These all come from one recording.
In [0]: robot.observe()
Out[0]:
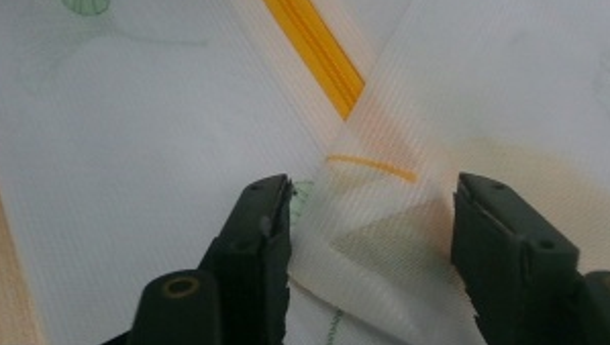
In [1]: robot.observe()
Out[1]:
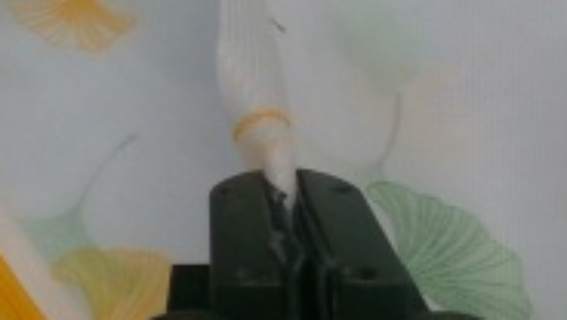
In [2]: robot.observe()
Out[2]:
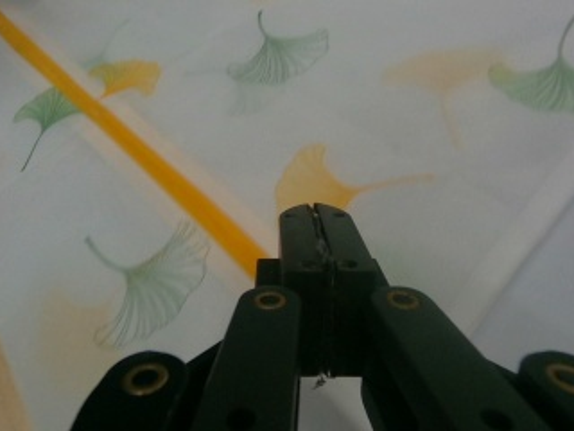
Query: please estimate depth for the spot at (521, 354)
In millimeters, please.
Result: I'd estimate 123 millimetres.
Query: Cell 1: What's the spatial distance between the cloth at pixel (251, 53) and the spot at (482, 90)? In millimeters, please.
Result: Looks like 91 millimetres.
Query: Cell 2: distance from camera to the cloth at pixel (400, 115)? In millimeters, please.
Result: Close to 176 millimetres.
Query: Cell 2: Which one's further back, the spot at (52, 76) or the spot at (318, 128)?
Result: That's the spot at (52, 76).
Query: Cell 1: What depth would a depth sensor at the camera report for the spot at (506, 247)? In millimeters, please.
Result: Roughly 188 millimetres.
